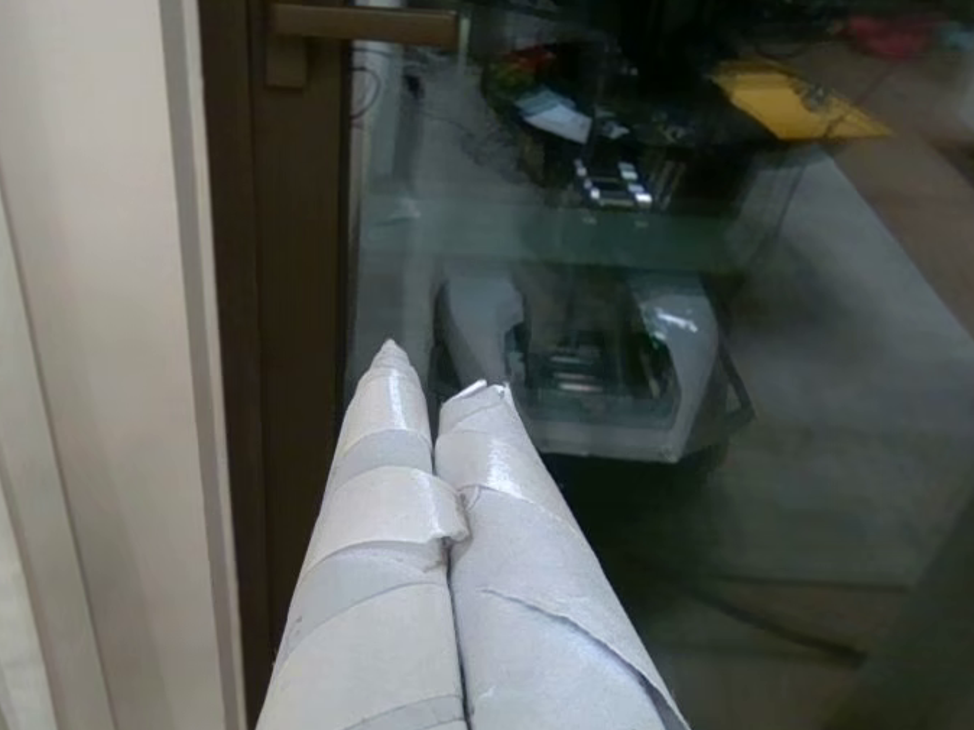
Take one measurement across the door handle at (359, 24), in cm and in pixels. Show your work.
Real size ~ 11.9 cm
Endpoints: (266, 24), (458, 24)
Size in pixels = 458 - 266 = 192 px
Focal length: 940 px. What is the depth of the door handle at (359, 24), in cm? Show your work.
Distance = focal length * real size / size in pixels = 940 * 11.9 / 192 = 58.3 cm
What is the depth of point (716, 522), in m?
0.93
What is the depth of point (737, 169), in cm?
68.8
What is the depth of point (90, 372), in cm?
71.4
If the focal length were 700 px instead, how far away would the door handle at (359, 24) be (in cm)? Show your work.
Distance = focal length * real size / size in pixels = 700 * 11.9 / 192 = 43.4 cm
